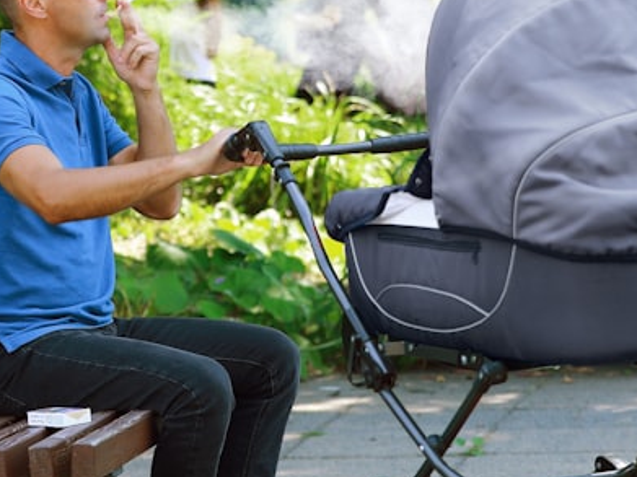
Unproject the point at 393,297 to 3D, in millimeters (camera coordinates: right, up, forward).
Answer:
(148, -115, 3892)

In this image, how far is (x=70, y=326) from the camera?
4580 mm

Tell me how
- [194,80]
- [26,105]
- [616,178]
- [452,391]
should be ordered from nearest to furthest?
[616,178] → [26,105] → [452,391] → [194,80]

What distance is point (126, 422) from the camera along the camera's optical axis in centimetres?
431

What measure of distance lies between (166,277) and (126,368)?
4209 millimetres

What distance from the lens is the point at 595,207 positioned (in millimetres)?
3464

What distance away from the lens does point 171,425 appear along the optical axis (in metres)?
4.40

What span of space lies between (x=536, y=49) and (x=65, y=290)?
144 centimetres

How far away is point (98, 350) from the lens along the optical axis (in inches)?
175

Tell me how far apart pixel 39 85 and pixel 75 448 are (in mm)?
967

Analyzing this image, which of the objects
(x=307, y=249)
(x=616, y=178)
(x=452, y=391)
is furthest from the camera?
(x=307, y=249)

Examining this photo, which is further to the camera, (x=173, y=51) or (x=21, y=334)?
(x=173, y=51)

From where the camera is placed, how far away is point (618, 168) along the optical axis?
3.55 metres

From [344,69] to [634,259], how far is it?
9914 millimetres

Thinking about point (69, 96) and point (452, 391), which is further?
point (452, 391)

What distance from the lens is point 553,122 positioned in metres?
3.56

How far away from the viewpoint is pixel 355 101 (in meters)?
12.4

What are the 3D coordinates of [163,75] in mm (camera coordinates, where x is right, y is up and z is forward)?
(-1006, 1059, 12831)

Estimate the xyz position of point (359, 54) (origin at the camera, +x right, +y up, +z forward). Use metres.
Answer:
(0.28, 1.28, 13.69)

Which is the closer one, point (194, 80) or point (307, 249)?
point (307, 249)

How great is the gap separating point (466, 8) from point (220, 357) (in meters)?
1.28

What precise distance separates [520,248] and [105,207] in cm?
109

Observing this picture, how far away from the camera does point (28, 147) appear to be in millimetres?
4346
